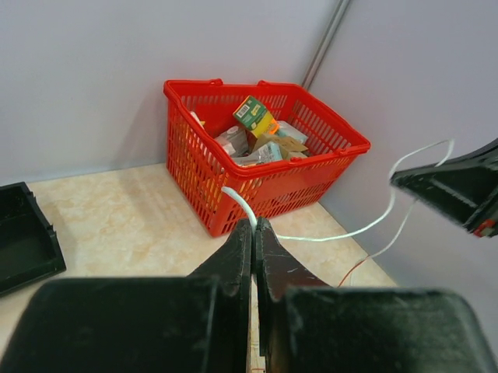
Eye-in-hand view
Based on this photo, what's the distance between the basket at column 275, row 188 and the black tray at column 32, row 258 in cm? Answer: ~47 cm
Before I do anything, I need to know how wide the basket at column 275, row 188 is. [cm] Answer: Around 51 cm across.
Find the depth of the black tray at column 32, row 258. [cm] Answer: The depth is 53 cm.
